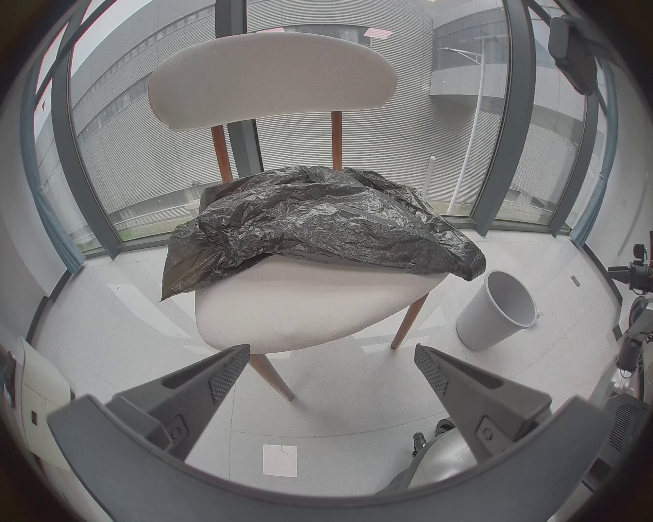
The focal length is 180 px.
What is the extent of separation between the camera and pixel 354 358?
53.8 centimetres

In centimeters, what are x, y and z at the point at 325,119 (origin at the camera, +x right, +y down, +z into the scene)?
(-0.4, -64.9, 68.2)

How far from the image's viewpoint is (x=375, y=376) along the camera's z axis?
0.494 metres

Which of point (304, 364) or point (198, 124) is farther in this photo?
point (304, 364)

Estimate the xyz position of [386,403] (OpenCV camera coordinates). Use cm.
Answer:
(18.1, 43.2, 43.2)

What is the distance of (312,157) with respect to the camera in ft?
2.645

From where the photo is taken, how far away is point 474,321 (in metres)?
0.485

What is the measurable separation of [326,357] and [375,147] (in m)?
0.957

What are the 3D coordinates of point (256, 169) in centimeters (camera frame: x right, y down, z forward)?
(-32.7, -43.0, 74.0)

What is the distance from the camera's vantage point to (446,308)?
651 millimetres

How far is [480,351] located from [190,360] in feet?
3.636

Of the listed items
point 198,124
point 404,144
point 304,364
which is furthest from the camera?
point 404,144

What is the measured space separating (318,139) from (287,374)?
0.978 m

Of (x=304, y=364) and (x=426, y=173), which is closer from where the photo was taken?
(x=304, y=364)

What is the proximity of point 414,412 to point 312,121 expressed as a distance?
3.882 ft

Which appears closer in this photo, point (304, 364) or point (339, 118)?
point (339, 118)

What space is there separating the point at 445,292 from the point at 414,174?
65.4 cm

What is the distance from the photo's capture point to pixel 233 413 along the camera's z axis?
406mm

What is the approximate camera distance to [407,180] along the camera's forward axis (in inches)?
35.69

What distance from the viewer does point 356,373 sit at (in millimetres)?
503

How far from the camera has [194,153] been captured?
2.108 feet

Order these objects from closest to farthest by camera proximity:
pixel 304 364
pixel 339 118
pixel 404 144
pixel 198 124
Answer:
pixel 198 124 < pixel 339 118 < pixel 304 364 < pixel 404 144

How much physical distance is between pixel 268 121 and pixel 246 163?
24.1cm
